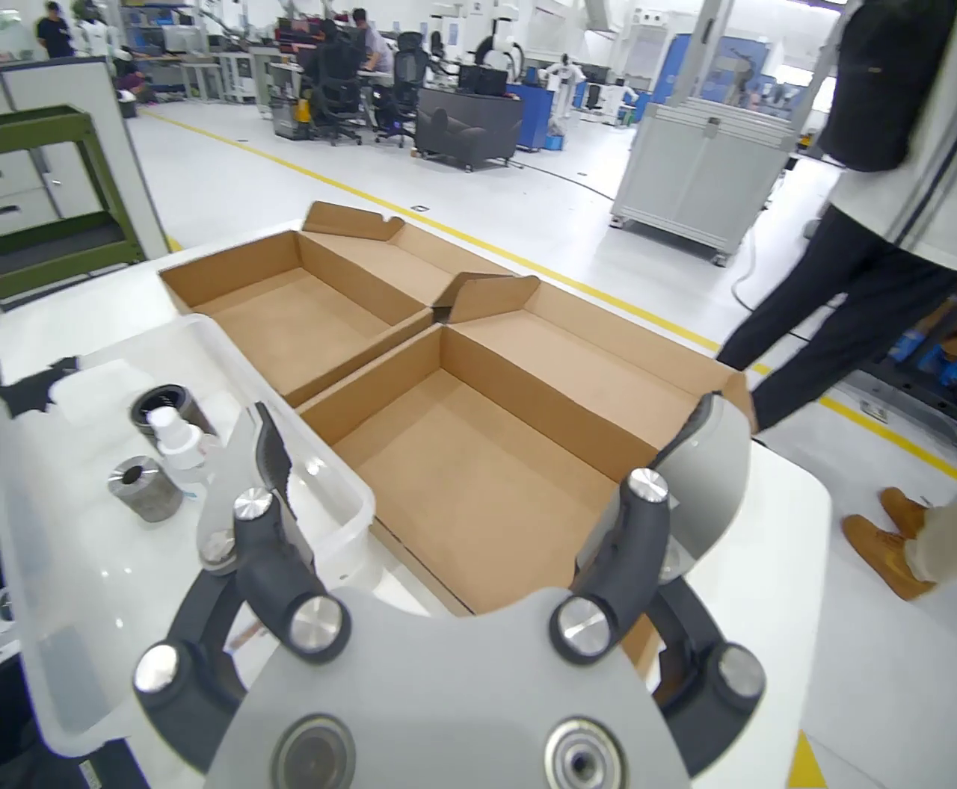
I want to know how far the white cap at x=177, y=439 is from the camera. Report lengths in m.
It's 0.235 m away.

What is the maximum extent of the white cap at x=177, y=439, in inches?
I'd say 1.8 in.

